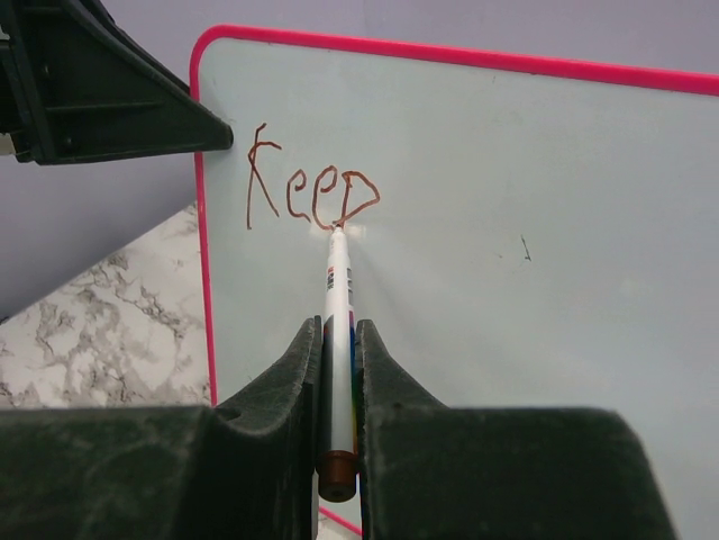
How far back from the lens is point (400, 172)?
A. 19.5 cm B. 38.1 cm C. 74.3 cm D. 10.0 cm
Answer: A
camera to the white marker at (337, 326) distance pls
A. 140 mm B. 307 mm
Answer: A
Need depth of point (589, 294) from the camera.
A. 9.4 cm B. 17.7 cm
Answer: B
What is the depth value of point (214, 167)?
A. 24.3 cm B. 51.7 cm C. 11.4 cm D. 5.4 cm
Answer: A
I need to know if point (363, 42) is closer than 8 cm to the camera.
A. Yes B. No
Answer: B
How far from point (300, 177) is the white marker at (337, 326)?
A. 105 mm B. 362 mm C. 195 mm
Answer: A
